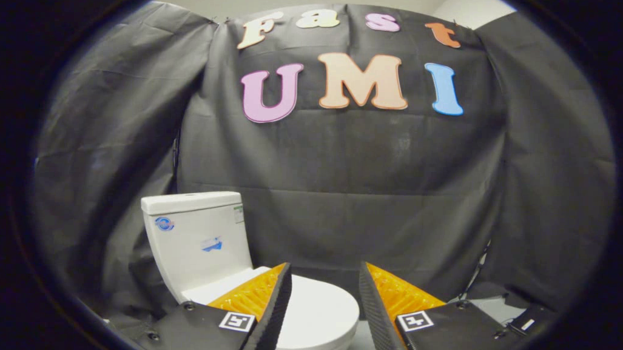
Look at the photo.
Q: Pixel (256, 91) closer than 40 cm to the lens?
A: No
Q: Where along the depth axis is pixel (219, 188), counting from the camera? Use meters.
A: 0.841 m.
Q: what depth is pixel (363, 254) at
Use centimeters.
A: That's 73.7 cm.
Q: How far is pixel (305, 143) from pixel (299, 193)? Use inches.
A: Straight line: 8.9 in.
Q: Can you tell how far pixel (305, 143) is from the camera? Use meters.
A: Approximately 0.773 m.
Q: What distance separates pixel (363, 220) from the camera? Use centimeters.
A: 74.2 cm.
